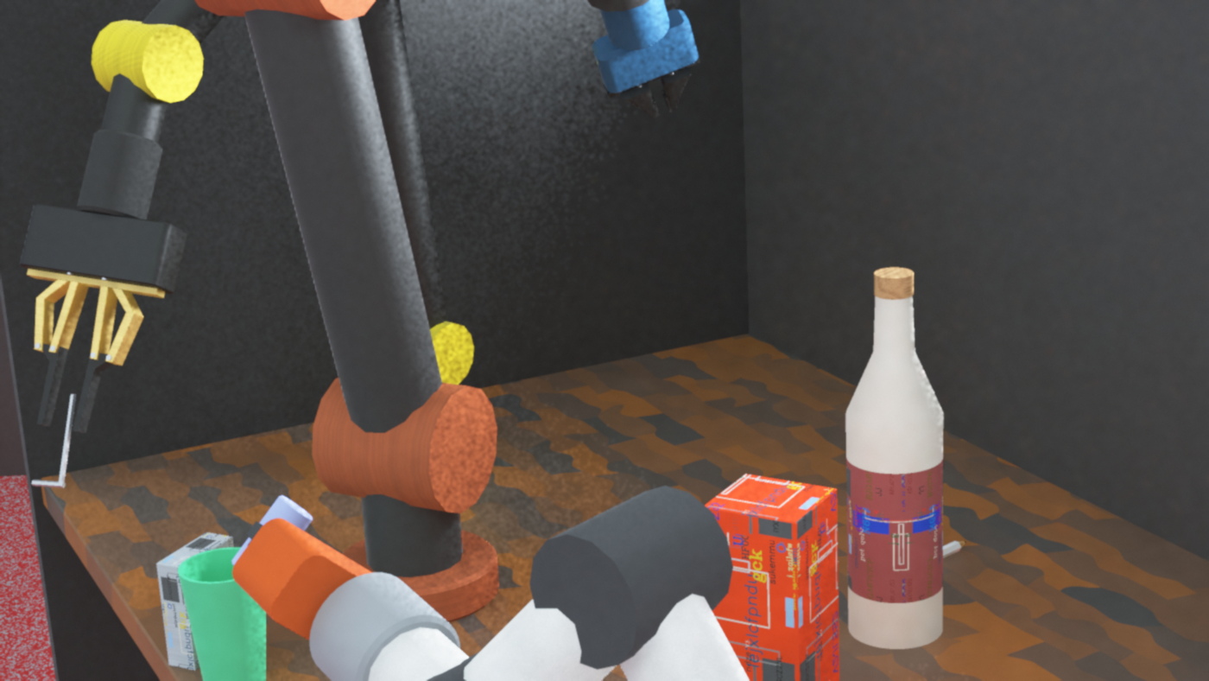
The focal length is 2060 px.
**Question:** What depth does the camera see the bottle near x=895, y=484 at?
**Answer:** 1.60m.

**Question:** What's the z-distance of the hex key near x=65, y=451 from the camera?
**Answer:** 1.72m.

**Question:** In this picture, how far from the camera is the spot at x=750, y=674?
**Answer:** 1.45m.

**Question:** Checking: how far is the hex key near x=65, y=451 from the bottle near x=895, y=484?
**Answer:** 0.69m.

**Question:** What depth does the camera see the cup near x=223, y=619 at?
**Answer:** 1.58m.

